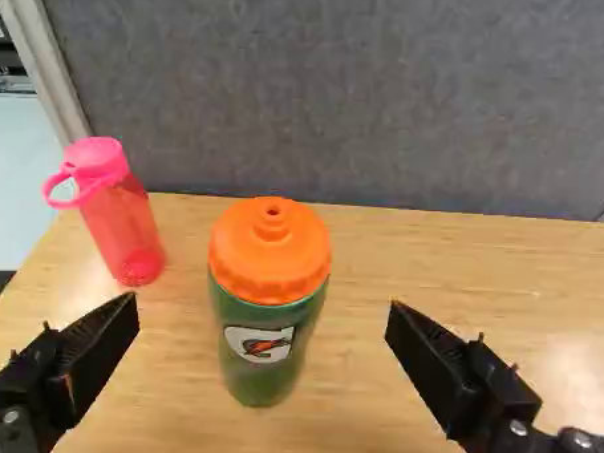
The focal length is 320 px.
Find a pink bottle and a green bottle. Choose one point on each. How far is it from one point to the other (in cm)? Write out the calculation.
Pink bottle: pixel (112, 201), depth ≈ 29.5 cm
Green bottle: pixel (268, 250), depth ≈ 16.1 cm
Gap across the image ≈ 14.7 cm
Depth gap = 29.5 − 16.1 = 13.4 cm
Straight-line distance = √(gap across the image² + depth gap²) = √(14.7² + 13.4²) = 19.9 cm
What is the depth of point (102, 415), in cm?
28.8
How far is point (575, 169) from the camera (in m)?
0.454
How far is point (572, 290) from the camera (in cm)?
39.5
